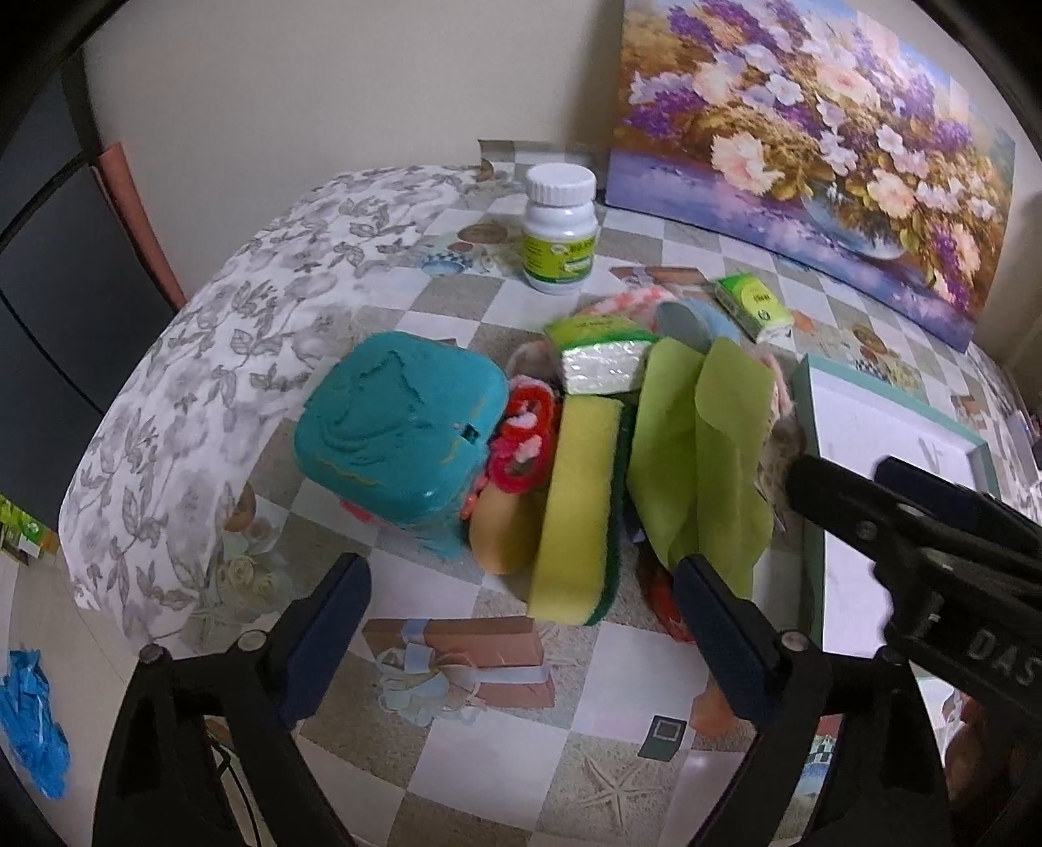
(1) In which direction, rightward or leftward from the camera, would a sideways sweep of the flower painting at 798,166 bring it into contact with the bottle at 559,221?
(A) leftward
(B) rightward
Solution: (A)
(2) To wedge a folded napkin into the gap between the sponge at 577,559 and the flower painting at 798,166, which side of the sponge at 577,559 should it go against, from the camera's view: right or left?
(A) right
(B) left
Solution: (A)
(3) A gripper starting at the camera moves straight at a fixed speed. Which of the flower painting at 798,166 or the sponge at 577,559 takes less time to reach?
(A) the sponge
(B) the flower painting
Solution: (A)
